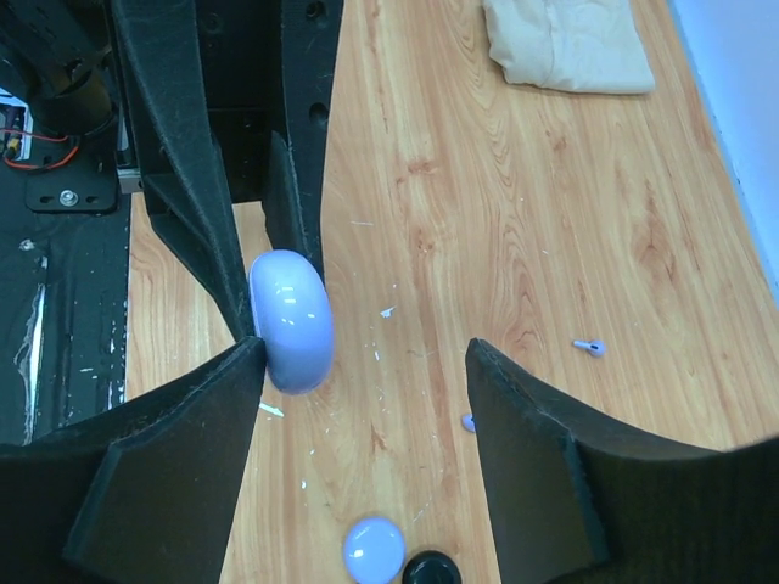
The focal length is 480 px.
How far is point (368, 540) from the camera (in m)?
0.369
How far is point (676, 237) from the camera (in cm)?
56.0
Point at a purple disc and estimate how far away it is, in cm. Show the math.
Location: (374, 546)
Edge pixels: (343, 550), (404, 550)
Span in pixels = 404 - 343 = 61 px
True span: about 4.8 cm
Distance = focal length * true span / span in pixels = 480 * 4.8 / 61 = 37.8 cm
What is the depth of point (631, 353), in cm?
49.8
